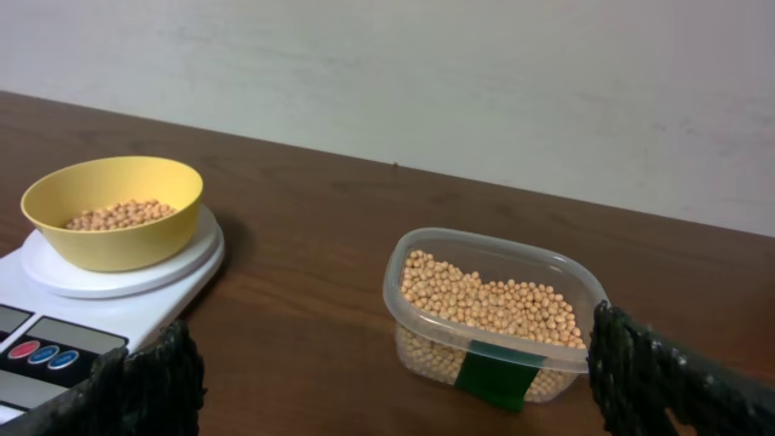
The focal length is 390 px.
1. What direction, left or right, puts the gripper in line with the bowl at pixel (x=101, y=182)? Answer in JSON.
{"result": "left"}
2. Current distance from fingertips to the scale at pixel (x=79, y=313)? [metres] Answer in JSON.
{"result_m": 0.280}
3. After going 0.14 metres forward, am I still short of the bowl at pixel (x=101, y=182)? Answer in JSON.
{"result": true}
